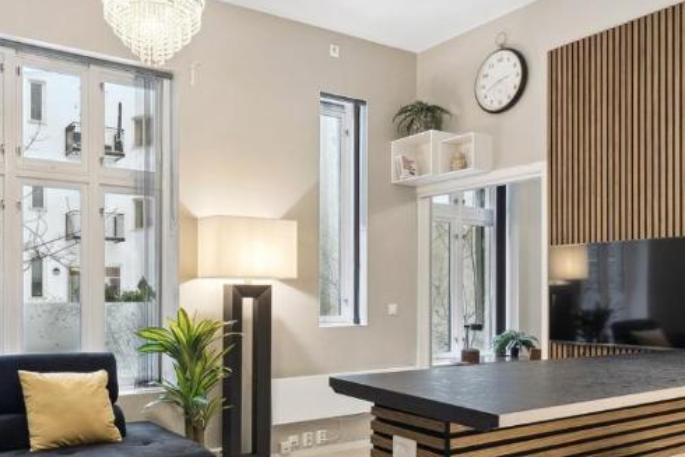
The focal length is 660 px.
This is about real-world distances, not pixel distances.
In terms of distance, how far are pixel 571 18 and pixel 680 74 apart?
35.7 inches

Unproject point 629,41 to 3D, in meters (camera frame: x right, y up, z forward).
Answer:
(1.79, 1.16, 4.42)

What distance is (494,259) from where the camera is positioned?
23.8 feet

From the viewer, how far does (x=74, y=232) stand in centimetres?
425

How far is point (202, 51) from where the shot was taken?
4748 mm

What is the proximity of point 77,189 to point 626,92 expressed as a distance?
3.57 m

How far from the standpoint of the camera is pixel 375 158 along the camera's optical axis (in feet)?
18.5

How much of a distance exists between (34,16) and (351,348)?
3.24m

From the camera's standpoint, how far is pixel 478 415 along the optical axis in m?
1.58

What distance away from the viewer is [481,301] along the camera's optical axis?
7141 mm

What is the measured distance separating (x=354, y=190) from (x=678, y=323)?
2673mm

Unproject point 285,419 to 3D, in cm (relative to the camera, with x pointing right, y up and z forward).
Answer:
(-42, -141, 475)

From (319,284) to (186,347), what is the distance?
141 cm

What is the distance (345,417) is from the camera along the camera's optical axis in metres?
5.15

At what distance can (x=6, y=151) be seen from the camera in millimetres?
4031

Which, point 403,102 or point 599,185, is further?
point 403,102

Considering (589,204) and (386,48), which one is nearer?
(589,204)

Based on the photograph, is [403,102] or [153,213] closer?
[153,213]

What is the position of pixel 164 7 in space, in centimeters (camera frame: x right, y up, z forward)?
(-79, 95, 296)

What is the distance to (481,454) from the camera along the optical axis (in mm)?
1801

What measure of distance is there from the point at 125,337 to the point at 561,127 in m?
3.32
